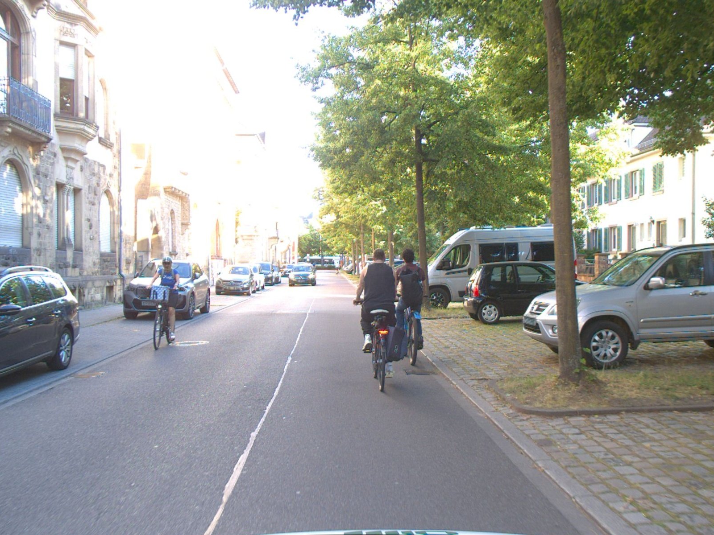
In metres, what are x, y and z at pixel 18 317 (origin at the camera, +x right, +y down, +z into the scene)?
(-4.34, 0.61, 9.29)

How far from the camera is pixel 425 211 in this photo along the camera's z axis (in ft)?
69.6

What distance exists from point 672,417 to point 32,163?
1716 cm

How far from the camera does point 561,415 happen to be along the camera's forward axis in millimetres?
7238

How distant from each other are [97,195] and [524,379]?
1913 centimetres

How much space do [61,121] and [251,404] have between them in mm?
15671

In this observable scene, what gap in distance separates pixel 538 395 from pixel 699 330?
3712mm

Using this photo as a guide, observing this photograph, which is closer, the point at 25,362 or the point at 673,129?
the point at 25,362

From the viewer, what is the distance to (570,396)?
7691 mm

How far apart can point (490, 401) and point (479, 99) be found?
12.6 meters

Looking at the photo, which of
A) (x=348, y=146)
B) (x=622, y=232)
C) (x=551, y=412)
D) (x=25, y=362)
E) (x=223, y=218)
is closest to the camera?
(x=551, y=412)

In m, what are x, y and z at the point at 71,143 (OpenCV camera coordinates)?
(-8.41, -3.48, 21.26)

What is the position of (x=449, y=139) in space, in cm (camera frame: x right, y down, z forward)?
(257, -338, 1994)

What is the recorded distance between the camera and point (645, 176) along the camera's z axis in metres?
37.0

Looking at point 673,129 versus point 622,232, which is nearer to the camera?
point 673,129

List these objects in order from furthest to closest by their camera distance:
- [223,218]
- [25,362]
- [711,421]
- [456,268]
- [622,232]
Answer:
[223,218], [622,232], [456,268], [25,362], [711,421]

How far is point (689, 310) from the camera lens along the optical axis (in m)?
10.2

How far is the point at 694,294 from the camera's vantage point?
10.2m

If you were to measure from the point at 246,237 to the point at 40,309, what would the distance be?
6660 centimetres

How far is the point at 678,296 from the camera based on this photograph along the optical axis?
33.4 ft

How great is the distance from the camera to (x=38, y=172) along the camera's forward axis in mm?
19350

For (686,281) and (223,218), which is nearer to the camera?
(686,281)

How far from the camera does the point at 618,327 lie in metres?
10.2
